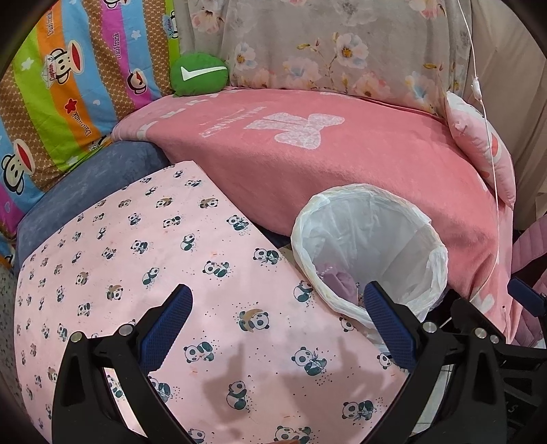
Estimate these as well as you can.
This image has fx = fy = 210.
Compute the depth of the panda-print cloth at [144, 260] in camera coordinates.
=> about 0.270 meters
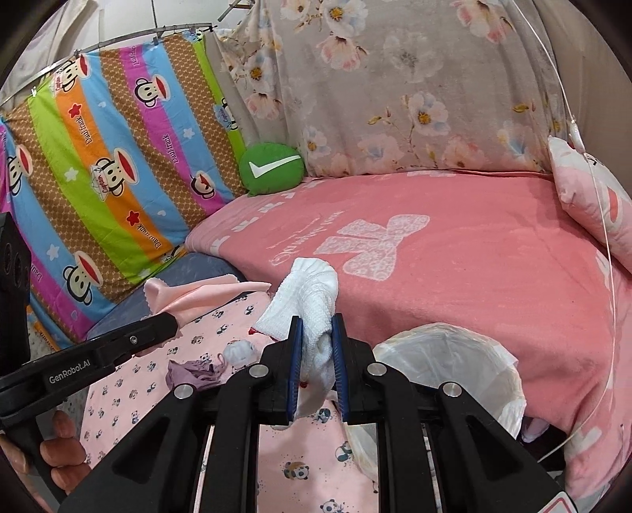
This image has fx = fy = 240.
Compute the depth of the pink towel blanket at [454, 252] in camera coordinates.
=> about 0.424 meters
